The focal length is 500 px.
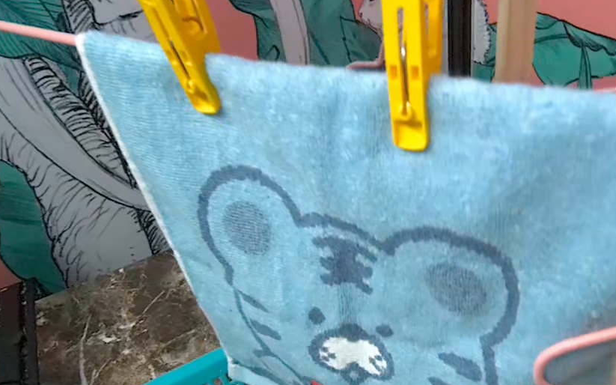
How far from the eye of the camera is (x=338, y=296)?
24.6 cm

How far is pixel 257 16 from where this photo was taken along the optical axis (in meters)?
0.72

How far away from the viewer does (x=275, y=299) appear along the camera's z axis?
274 millimetres

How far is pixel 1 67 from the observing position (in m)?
0.64

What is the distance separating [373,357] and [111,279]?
53.4cm

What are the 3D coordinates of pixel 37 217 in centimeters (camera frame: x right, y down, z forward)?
(-34.6, 3.7, 71.8)

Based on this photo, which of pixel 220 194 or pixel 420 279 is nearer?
pixel 420 279

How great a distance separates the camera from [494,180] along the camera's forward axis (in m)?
0.17

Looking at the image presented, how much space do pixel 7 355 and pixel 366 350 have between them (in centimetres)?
52.9

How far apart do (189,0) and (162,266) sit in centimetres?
54.9

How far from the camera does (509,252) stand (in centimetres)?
17.9

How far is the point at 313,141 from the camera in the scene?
0.669 ft

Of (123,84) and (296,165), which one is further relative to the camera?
(123,84)

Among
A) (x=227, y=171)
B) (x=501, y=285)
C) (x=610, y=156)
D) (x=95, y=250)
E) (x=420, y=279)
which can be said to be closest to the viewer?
(x=610, y=156)

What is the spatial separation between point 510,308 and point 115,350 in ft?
1.68

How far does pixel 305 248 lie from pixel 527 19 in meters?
0.25

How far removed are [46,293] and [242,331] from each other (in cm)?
55.8

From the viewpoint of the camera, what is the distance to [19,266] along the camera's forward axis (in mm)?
733

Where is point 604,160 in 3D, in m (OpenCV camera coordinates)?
(0.088, -0.009, 0.141)

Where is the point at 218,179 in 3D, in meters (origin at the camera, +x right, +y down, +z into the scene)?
(-0.039, -0.004, 0.247)

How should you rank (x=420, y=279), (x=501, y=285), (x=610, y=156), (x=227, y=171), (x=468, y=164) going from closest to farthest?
(x=610, y=156)
(x=468, y=164)
(x=501, y=285)
(x=420, y=279)
(x=227, y=171)

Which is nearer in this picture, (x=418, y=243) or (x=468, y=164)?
(x=468, y=164)

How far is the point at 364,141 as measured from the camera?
0.19m
